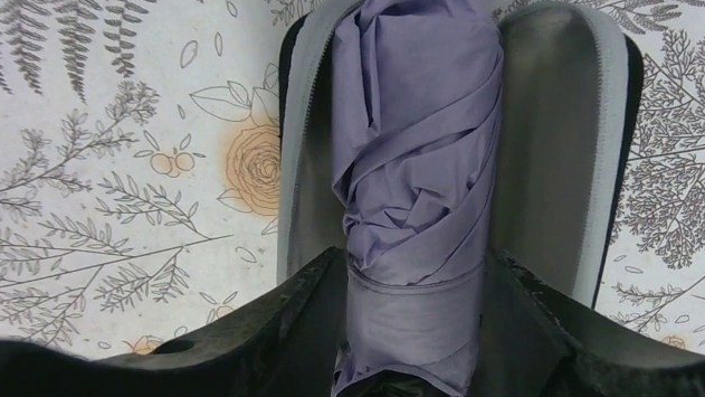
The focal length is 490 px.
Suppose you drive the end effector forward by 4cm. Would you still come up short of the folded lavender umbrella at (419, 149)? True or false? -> false
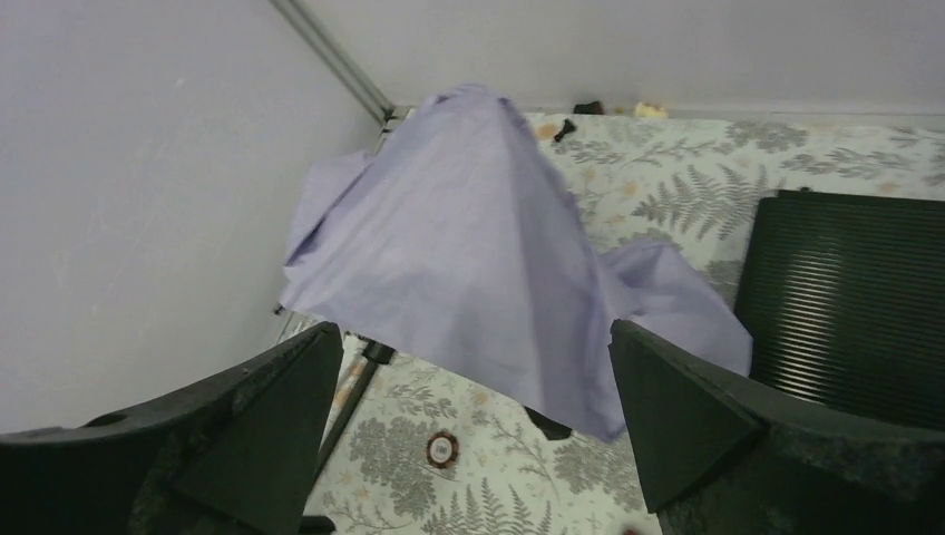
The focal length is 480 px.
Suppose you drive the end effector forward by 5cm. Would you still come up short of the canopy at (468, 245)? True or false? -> true
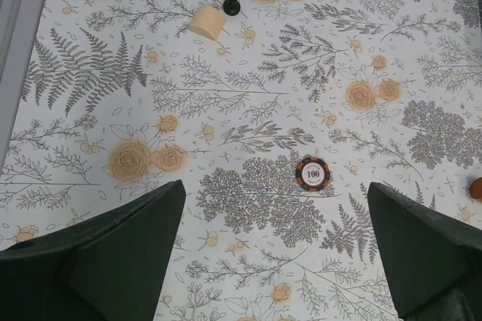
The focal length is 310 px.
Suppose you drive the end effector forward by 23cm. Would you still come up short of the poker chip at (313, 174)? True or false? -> false
